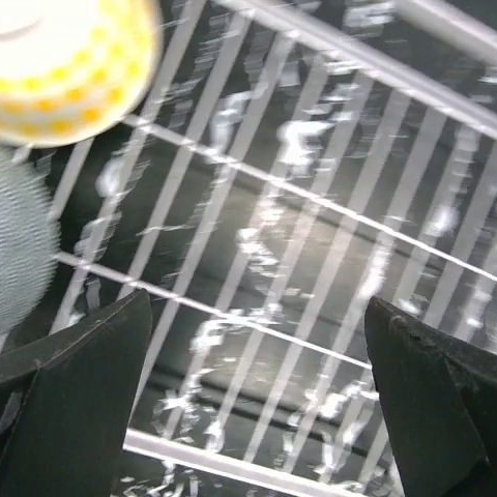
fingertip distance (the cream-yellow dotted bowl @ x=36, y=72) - 0.138 m.
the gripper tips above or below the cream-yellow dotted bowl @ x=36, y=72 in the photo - Below.
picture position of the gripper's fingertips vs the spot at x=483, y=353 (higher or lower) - Higher.
